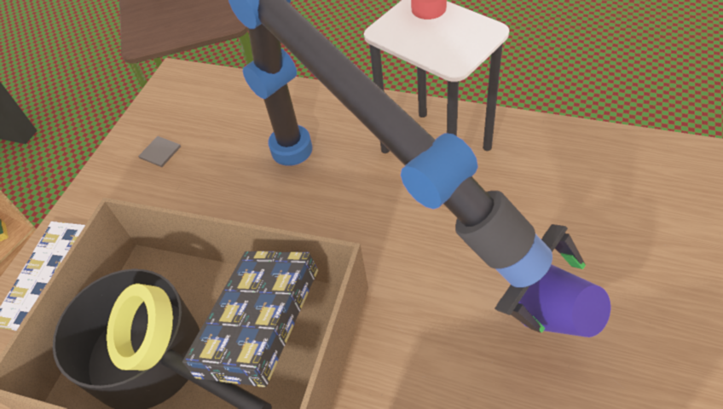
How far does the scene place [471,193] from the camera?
0.65 meters

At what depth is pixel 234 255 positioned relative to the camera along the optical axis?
92.1 cm

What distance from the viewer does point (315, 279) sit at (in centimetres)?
91.2

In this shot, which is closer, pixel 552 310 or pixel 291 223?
pixel 552 310

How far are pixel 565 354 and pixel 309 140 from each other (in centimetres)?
53.9

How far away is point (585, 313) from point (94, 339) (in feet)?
2.21

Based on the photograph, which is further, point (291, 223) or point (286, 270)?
point (291, 223)

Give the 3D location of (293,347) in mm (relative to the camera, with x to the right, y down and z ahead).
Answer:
(-95, 201, 852)

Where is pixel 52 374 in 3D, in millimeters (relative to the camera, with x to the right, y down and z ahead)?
(-433, 238, 846)

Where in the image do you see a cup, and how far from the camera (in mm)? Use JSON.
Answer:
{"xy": [568, 303], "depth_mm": 702}

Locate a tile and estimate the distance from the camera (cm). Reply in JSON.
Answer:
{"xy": [159, 151], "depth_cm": 110.9}

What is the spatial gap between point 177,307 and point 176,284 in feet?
0.15

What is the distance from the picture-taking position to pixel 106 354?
0.87 meters

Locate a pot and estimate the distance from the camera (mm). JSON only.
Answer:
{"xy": [95, 361], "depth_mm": 865}

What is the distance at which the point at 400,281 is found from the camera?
2.958ft

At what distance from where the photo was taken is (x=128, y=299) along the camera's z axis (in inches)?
30.40

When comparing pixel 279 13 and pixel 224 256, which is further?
pixel 224 256

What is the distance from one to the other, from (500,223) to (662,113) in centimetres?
191.1

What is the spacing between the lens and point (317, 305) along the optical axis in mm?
888

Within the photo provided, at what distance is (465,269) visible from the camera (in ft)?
2.96
